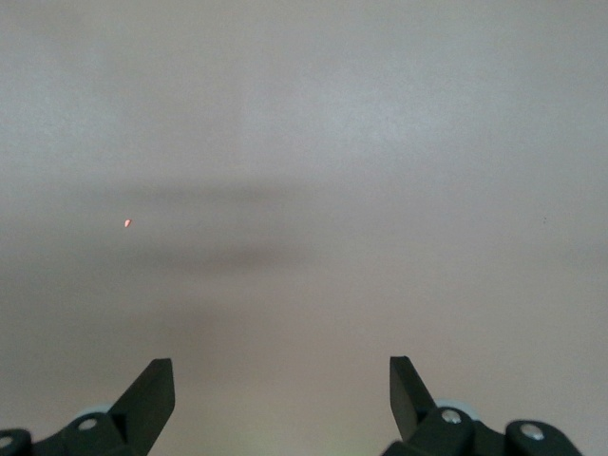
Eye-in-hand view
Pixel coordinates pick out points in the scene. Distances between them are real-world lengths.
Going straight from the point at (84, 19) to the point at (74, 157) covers 196 millimetres.
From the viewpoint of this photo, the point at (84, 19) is 517 millimetres away.
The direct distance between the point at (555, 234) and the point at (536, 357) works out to 216 millimetres.
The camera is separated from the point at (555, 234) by 574 millimetres.
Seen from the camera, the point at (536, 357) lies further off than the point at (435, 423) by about 517 millimetres.
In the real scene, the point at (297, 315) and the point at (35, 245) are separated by 440 millimetres, point to point.
